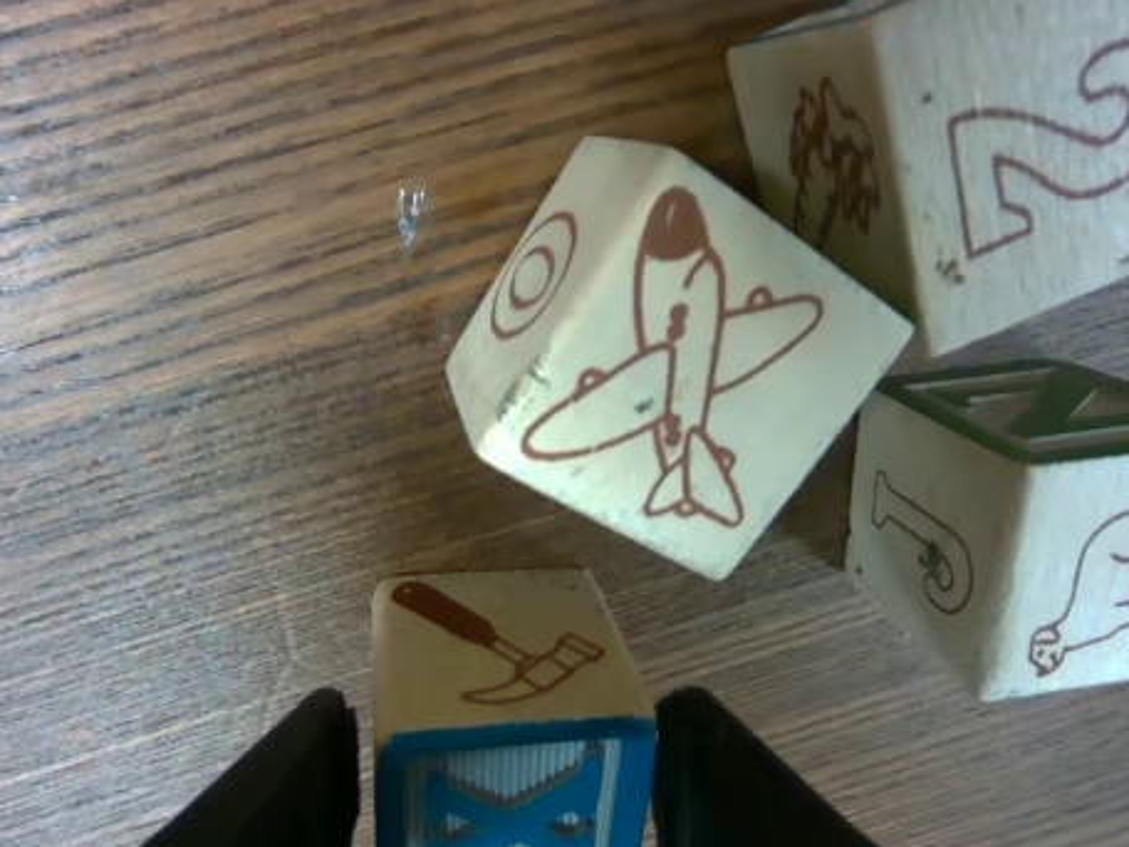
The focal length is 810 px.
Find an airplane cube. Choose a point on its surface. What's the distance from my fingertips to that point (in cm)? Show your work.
Where the fingertips would meet: at (510, 730), depth ≈ 9.5 cm
Airplane cube: at (672, 357), depth ≈ 6.8 cm
Ahead = object depth - fingertip depth = 6.8 - 9.5 = -2.7 cm
Right of the fingertips ≈ 1.4 cm
Down from the fingertips ≈ -4.1 cm
Distance = √(ahead² + right² + down²) = √((-2.7)² + 1.4² + (-4.1)²) = 5.1 cm
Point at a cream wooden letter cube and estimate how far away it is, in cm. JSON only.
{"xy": [1051, 494], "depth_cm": 8.1}
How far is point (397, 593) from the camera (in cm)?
10.3
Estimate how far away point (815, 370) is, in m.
0.071
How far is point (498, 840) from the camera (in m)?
0.084
